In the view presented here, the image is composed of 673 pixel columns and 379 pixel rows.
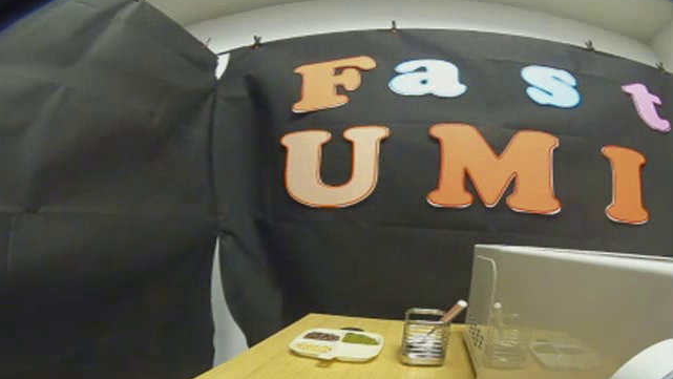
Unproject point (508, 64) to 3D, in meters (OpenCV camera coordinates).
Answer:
(0.539, -0.505, 0.939)

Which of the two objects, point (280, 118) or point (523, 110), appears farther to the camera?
point (280, 118)

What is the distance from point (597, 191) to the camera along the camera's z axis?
0.769 m

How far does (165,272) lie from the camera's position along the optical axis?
0.869 meters

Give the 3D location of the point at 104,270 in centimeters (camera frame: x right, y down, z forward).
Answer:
(-57.7, 18.3, 66.6)

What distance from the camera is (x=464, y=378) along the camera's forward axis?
0.426 metres

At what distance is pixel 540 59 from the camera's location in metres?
0.907

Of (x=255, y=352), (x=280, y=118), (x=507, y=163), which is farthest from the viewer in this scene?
(x=280, y=118)

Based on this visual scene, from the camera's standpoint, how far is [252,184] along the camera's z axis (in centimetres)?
113.9

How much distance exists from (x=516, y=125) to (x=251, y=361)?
0.959 meters

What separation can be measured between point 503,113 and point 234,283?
106.2 centimetres

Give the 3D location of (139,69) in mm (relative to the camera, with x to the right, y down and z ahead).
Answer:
(-606, -472, 870)

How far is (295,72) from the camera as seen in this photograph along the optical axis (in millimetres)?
1156

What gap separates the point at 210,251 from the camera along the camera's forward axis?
1076 mm

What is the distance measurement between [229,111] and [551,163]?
1.092 m

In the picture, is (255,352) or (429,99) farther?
(429,99)

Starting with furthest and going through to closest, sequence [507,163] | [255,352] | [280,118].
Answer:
[280,118], [507,163], [255,352]

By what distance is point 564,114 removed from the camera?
0.829 meters

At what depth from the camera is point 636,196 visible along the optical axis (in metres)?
0.721

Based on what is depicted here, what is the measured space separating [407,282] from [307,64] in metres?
0.914

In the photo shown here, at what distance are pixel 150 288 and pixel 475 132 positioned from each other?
3.433 feet

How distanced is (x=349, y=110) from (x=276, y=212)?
433 mm
